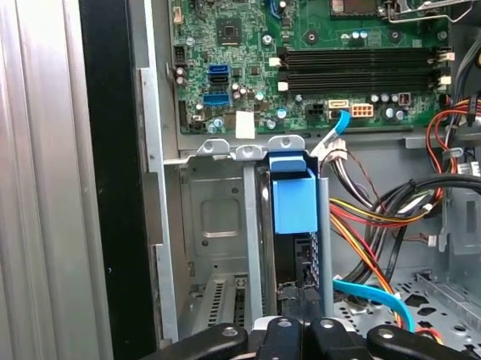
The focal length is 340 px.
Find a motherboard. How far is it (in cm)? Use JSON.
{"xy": [289, 48], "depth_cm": 29.2}
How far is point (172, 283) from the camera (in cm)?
15.1
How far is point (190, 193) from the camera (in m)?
0.311
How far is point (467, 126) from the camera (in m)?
0.294
